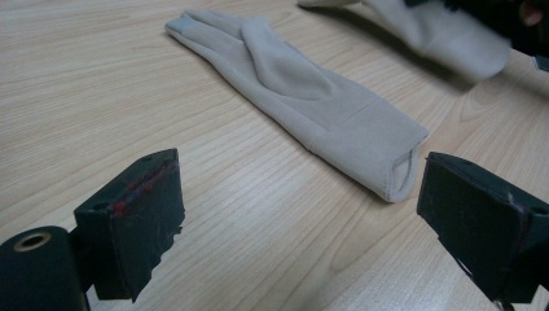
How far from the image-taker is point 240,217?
14.4cm

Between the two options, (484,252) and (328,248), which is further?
(328,248)

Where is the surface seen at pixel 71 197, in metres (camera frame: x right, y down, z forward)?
(-0.099, 0.020, 0.136)

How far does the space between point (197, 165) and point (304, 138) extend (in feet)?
0.238

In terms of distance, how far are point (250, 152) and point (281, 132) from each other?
2.9 cm

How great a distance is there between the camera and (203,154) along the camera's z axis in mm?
168

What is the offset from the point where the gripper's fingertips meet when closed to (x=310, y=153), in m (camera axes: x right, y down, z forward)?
(0.013, -0.009, 0.070)

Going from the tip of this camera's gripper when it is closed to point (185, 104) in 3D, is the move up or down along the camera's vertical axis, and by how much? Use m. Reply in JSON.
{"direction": "up", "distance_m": 0.043}

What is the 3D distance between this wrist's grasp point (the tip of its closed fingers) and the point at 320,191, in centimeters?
5.4

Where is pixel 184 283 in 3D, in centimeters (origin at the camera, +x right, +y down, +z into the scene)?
(-3.8, 5.4, 11.8)

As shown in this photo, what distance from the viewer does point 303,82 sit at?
8.68 inches

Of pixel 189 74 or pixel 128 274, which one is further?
pixel 189 74

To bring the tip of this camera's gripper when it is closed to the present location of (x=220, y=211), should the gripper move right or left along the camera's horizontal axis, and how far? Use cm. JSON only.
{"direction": "left", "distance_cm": 3.7}

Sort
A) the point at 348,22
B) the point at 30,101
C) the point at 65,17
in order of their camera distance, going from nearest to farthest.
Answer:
1. the point at 30,101
2. the point at 65,17
3. the point at 348,22

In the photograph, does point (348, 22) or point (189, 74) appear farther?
point (348, 22)

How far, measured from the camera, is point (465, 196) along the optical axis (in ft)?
0.247

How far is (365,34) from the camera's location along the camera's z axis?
328 mm

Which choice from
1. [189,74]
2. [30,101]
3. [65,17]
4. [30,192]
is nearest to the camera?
[30,192]

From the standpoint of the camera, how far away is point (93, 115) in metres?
0.175

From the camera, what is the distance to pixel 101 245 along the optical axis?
0.197 feet

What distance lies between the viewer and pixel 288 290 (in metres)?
0.123

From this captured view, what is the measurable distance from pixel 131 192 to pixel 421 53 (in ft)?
0.995

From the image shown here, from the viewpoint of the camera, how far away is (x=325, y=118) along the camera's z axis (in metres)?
0.208

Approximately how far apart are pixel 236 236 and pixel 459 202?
0.095 m

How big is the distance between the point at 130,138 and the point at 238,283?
10.7cm

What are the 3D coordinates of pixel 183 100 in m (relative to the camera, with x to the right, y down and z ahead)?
(-0.065, -0.039, 0.199)

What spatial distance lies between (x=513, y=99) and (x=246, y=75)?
0.267m
